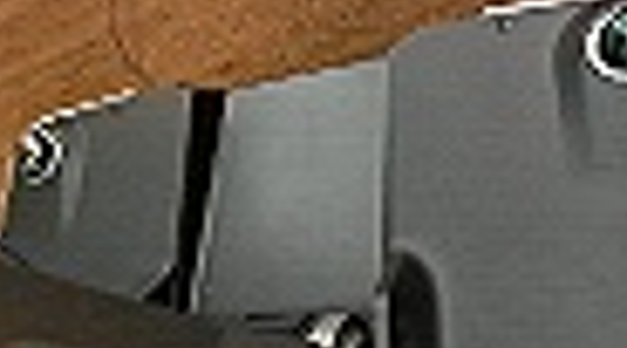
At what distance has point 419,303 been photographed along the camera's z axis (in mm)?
408

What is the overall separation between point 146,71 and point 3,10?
0.277 m

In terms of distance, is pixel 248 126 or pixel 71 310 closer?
pixel 71 310

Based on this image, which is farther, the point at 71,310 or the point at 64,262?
the point at 64,262

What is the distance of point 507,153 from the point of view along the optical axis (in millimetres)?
434

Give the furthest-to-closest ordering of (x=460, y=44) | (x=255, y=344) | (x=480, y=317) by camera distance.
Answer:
(x=460, y=44) > (x=480, y=317) > (x=255, y=344)

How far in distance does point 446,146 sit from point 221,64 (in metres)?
0.479

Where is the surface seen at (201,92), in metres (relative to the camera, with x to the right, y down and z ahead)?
(-0.106, -0.077, 0.595)

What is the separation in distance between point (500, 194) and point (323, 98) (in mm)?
211

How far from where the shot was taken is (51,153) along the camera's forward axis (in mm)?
617

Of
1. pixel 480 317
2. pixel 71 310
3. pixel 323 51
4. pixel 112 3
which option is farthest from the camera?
pixel 112 3

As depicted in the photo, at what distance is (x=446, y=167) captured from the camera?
445 mm

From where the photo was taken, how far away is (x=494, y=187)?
427 millimetres

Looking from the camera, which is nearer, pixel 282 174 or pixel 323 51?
pixel 282 174

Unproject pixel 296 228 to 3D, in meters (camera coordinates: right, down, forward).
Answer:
(-0.014, 0.046, 0.517)

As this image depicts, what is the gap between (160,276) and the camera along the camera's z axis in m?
0.517

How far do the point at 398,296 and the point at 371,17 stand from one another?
16.95 inches

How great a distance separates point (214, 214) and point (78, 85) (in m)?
0.516

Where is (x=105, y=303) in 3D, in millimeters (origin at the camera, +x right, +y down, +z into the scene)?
(-76, 48, 225)

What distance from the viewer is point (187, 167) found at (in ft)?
1.831

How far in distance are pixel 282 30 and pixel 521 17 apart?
375mm

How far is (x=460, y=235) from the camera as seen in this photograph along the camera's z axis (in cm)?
42.1

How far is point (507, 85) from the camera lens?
0.452 m
